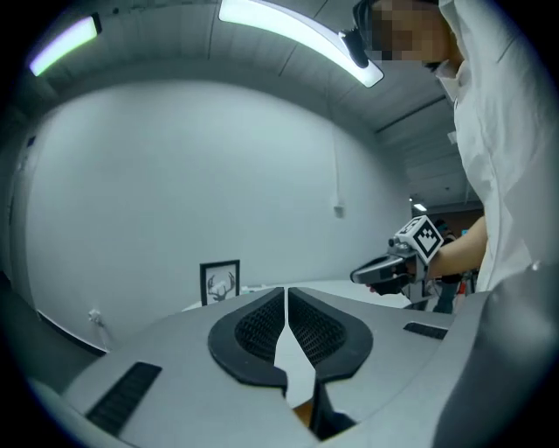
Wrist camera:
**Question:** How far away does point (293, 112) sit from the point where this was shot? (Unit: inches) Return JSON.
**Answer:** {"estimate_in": 36.0}

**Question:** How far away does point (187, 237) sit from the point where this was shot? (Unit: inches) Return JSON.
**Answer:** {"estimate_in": 23.6}

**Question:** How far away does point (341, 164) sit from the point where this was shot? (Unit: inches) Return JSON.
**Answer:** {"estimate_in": 42.2}

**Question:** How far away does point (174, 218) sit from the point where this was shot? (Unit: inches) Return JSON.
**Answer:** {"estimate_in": 22.7}

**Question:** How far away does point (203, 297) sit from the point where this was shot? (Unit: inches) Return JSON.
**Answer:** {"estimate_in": 13.3}

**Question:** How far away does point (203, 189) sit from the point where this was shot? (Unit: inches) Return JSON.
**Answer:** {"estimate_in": 25.5}

